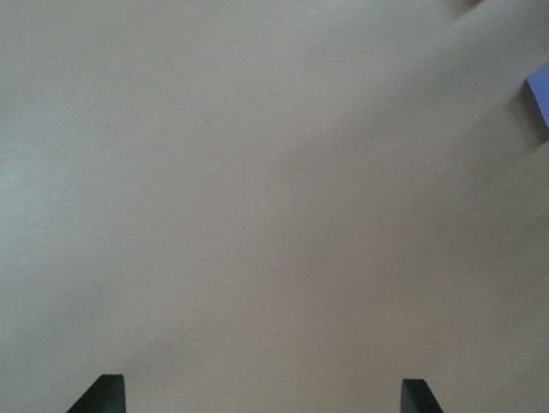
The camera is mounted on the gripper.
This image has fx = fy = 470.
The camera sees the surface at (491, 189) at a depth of 479mm.
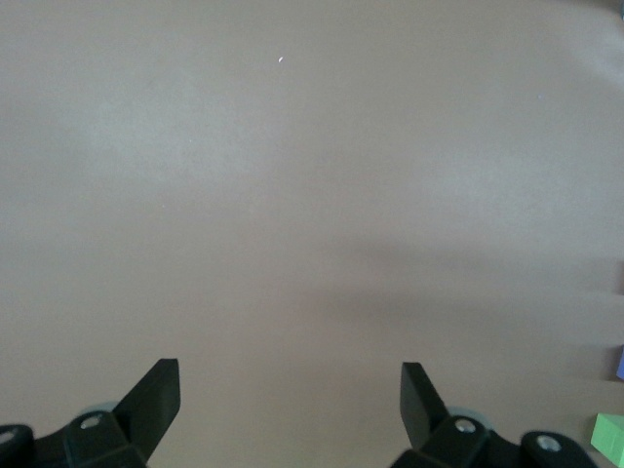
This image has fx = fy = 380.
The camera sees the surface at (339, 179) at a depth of 591mm.
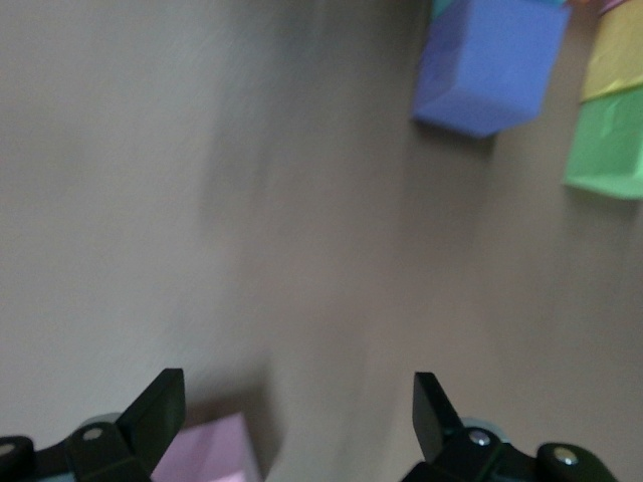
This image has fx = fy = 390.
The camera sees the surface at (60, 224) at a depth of 237mm.
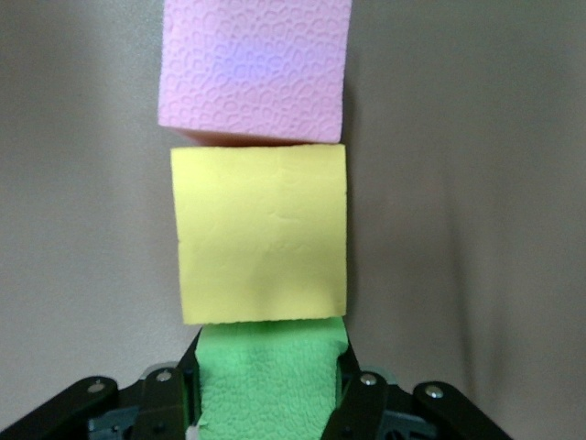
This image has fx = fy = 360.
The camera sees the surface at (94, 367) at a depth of 182mm.
